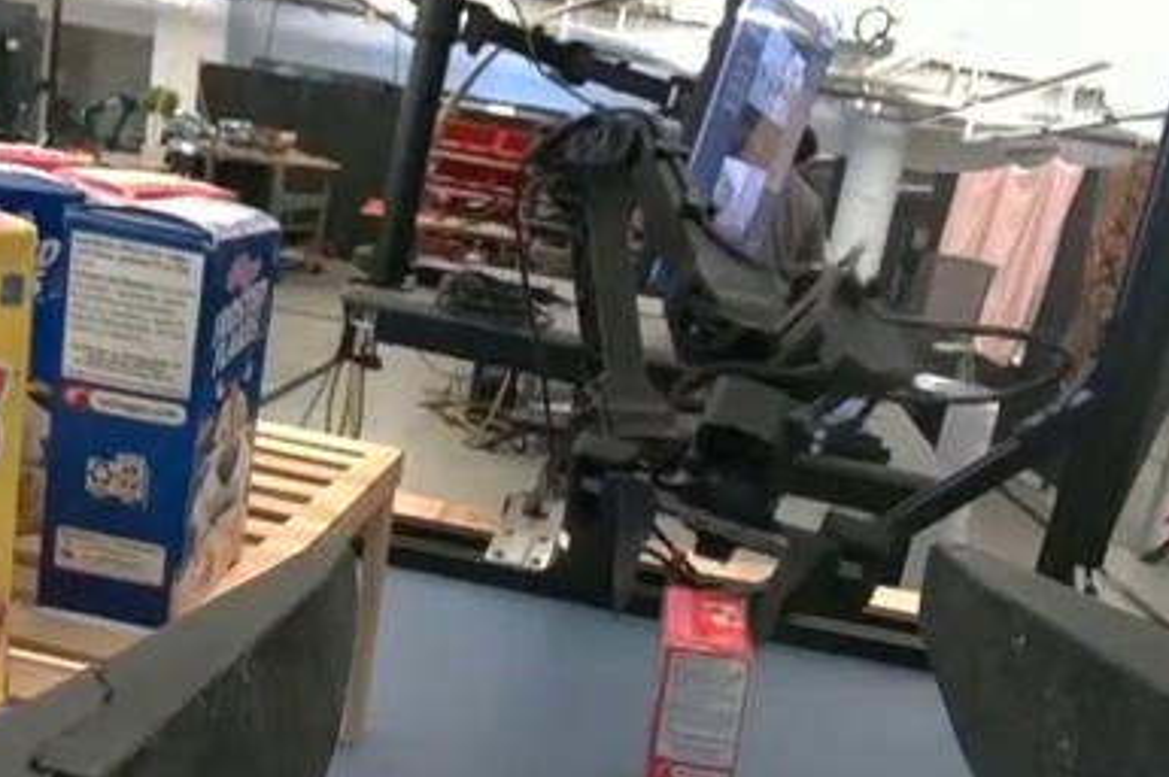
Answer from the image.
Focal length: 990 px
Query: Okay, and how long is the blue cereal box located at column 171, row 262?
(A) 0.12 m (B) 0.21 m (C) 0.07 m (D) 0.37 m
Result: (A)
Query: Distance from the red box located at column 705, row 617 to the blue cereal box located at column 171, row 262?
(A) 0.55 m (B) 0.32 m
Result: (B)
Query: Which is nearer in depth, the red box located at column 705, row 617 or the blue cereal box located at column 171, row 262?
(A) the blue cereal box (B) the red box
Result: (A)
